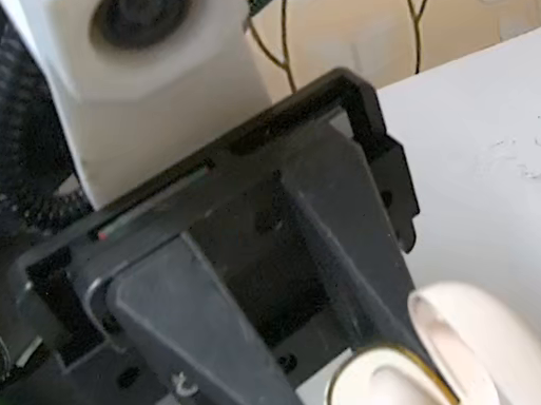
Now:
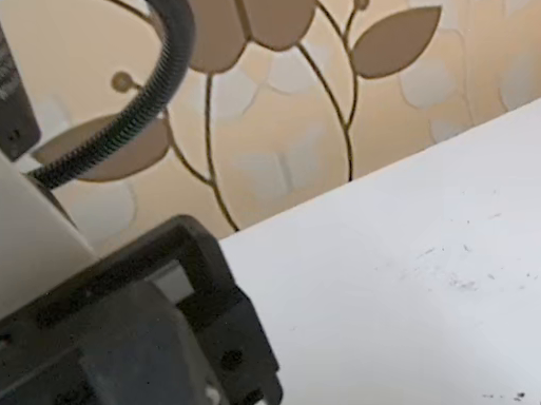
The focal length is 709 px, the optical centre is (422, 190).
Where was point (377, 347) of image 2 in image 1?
[449, 229]
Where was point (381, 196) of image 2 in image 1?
[450, 88]
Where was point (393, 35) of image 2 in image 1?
out of view
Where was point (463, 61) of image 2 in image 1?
out of view
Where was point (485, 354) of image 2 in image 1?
out of view
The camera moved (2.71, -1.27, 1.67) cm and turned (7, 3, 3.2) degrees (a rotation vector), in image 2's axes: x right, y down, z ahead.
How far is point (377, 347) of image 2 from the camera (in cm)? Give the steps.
In image 1: (449, 229)
Lens distortion: small, but non-square pixels can throw off triangulation
Depth by eye ≈ 47.9 cm
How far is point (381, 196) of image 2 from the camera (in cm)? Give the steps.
In image 1: (450, 88)
Lens distortion: small, but non-square pixels can throw off triangulation
Depth by eye ≈ 65.0 cm
